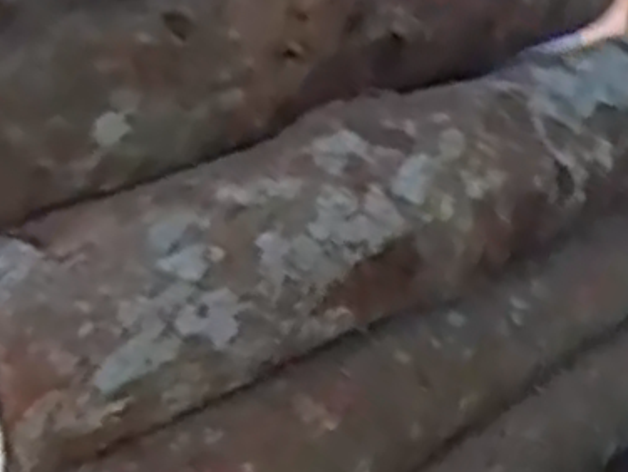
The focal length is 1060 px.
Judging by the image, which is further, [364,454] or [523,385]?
[523,385]

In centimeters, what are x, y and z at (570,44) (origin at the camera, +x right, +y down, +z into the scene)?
(31.7, -23.5, 133.6)

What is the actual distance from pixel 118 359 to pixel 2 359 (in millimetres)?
93

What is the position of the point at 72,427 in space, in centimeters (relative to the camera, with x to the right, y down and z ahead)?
(-18.7, 14.8, 81.0)

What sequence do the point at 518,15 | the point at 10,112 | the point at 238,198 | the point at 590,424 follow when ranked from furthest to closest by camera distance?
the point at 518,15 > the point at 590,424 > the point at 238,198 > the point at 10,112

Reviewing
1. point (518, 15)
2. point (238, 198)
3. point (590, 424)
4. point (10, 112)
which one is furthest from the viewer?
point (518, 15)

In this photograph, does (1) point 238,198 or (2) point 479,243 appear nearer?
(1) point 238,198

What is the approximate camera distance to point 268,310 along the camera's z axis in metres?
0.92

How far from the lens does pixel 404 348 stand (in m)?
1.07

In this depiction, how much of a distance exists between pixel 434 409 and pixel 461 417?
0.04 metres

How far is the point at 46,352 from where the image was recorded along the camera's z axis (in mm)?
782

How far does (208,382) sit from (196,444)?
53 mm

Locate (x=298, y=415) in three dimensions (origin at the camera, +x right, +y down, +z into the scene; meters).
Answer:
(-0.013, 0.160, 0.933)

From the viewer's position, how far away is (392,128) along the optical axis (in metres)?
1.10

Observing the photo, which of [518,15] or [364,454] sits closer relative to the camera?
[364,454]

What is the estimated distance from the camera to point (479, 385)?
3.694 feet

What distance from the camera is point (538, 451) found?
1.15 m

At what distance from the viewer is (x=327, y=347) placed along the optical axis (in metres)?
1.01

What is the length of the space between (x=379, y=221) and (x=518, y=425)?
0.32m

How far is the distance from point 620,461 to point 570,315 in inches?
7.78

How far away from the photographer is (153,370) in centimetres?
85.0

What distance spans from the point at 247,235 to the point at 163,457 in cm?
20.3

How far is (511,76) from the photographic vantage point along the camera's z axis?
1.23 m
